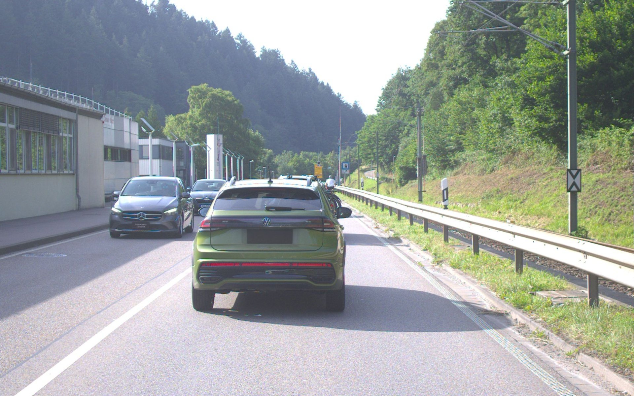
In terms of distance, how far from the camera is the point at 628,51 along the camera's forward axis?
5804 centimetres

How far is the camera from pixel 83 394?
797 cm

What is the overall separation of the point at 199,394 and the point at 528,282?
716 cm

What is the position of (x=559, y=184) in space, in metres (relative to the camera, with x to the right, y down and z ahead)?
(12.12, -0.48, 56.10)

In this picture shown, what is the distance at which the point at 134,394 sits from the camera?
26.5 feet

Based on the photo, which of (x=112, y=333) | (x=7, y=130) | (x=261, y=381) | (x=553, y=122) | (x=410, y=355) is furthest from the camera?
(x=553, y=122)

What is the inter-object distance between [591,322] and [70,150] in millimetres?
34436

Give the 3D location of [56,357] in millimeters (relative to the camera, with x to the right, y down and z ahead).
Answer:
(-2173, 1367, 9521)

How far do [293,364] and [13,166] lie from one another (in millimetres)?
27340

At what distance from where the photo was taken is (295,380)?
337 inches

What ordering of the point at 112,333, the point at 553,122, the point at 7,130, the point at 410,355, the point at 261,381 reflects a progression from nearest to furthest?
the point at 261,381, the point at 410,355, the point at 112,333, the point at 7,130, the point at 553,122

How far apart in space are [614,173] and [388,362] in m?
44.8

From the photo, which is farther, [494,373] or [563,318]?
[563,318]

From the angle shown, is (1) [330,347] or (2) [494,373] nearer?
(2) [494,373]

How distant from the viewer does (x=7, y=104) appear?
112 ft

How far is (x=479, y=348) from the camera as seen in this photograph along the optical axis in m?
10.2

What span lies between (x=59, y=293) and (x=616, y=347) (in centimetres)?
807

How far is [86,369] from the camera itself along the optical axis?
8.85 meters

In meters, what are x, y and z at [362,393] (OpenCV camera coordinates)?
(0.34, 1.42, 8.10)

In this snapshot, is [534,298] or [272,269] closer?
[272,269]

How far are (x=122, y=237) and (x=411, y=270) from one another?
1136cm

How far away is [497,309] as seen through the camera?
13.5 metres

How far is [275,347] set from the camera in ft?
33.6
